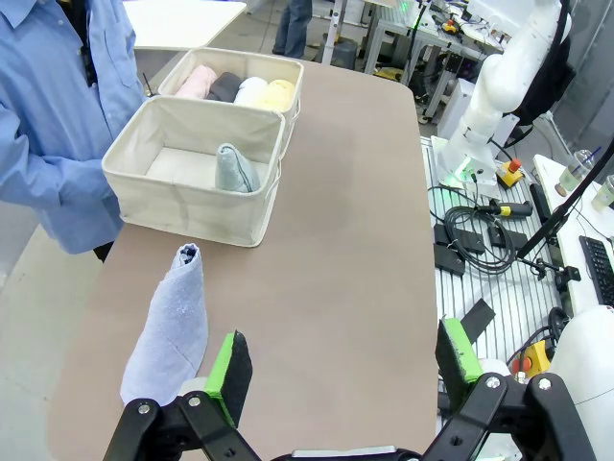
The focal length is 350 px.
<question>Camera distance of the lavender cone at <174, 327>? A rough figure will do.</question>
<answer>approx. 0.41 metres</answer>
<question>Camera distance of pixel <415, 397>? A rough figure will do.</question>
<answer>approx. 0.49 metres</answer>
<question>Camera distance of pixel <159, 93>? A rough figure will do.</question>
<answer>approx. 0.63 metres</answer>
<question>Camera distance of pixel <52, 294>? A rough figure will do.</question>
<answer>approx. 1.30 metres</answer>
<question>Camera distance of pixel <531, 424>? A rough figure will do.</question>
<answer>approx. 0.08 metres</answer>
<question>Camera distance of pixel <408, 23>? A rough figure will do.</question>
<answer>approx. 1.95 metres</answer>
